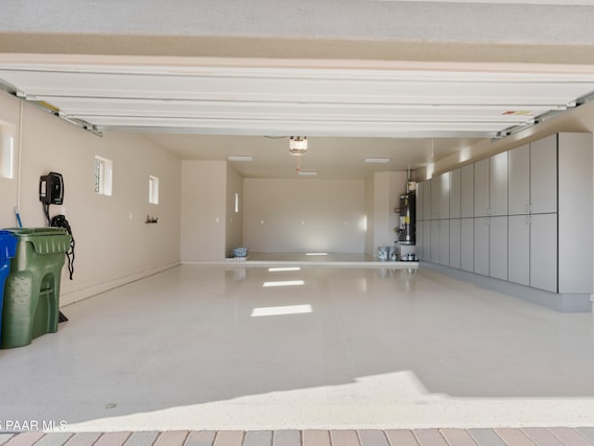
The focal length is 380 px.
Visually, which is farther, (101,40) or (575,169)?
(575,169)

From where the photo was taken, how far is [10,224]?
3.85 metres

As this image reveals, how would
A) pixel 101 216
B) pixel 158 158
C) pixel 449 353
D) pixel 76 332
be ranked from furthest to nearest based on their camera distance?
pixel 158 158
pixel 101 216
pixel 76 332
pixel 449 353

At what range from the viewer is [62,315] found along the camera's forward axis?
13.2 feet

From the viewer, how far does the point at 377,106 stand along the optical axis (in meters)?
4.10

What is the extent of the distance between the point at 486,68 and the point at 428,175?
8.41 meters

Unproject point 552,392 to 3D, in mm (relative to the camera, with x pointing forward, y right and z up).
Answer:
(2341, 1578, -1043)

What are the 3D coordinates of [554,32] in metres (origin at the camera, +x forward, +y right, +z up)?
(2.33, 1.58, 1.17)

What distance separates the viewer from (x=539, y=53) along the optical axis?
245cm

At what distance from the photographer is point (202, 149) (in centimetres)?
876

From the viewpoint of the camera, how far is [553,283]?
4839 millimetres

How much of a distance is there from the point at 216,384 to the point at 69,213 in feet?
12.1

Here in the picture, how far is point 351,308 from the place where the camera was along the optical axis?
4.78 m

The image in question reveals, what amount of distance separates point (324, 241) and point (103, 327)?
11.1 metres

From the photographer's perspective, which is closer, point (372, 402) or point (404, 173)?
point (372, 402)

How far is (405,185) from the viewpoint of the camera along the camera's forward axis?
11.9 metres

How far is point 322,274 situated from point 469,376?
5791 millimetres

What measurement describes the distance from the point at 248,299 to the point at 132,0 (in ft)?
13.0

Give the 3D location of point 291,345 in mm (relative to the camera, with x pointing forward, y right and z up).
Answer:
(3279, -45, -1054)

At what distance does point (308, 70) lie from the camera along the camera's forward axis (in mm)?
2969

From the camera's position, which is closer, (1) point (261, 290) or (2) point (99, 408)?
(2) point (99, 408)

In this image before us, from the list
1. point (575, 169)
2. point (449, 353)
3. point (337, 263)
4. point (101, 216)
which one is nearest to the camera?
point (449, 353)

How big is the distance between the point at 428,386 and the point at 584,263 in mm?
3662
